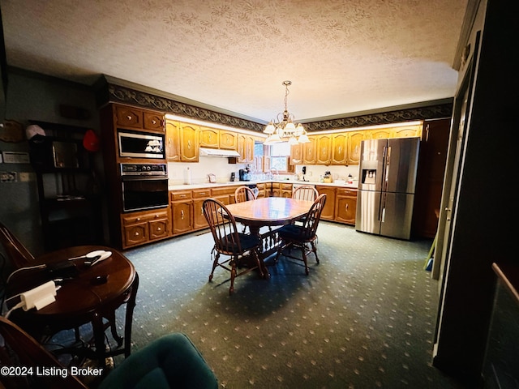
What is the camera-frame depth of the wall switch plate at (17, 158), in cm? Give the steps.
Edges: (1, 157), (29, 157)
Real size across the line of sight ~ 36.0 cm
Size in the image = 29 - 1 = 28 px
Focal length ~ 220 px
Distance from the camera = focal length * real size / size in the image = 220 * 36.0 / 28 = 282.9 cm
